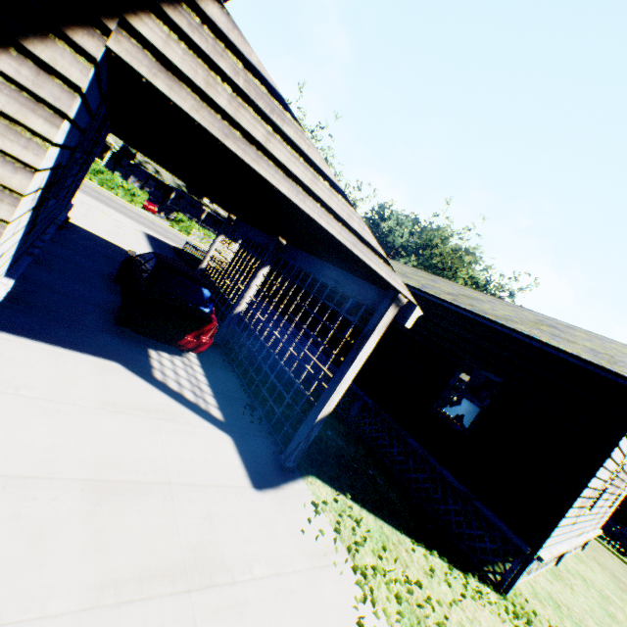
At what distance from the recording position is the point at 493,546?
634cm

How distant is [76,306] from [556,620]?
1177cm

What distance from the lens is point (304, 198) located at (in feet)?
11.8

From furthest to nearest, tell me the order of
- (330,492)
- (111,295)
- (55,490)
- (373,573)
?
(111,295), (330,492), (373,573), (55,490)

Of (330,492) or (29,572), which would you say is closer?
(29,572)

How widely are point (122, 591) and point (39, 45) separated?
4.25 meters

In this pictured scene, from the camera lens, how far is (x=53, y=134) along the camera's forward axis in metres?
2.38

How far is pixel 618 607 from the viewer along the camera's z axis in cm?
890

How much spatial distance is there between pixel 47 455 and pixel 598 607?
1275 centimetres

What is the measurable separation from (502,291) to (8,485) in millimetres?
65122

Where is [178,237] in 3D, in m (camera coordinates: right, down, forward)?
(-13.41, -7.56, 31.22)

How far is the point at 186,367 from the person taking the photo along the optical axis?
6.97 meters

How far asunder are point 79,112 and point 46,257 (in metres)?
7.12

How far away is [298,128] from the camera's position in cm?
327

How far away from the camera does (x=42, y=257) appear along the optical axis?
25.9ft

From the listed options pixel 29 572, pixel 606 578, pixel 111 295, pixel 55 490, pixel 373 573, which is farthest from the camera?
pixel 606 578

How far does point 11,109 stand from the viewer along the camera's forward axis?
223 centimetres

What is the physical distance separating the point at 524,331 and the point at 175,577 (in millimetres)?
6859

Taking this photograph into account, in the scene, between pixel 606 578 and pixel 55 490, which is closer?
pixel 55 490

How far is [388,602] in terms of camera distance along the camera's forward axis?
13.8ft

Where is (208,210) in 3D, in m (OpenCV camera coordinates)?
(-16.24, -15.94, 48.34)

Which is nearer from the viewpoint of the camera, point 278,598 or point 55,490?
point 55,490

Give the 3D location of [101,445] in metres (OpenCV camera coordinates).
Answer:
(-2.60, 1.61, 3.84)
